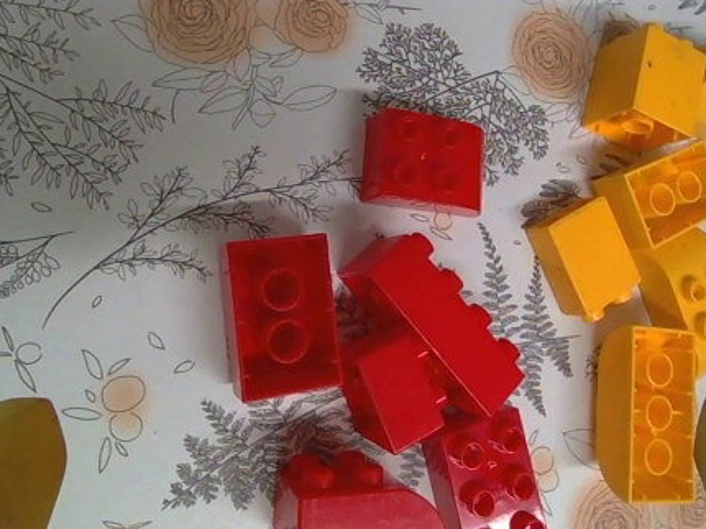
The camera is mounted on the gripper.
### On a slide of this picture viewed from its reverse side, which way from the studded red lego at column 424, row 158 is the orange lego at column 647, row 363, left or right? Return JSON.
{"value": "left"}

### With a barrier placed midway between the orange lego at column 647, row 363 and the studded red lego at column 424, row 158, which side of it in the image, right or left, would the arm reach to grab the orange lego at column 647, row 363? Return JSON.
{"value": "right"}

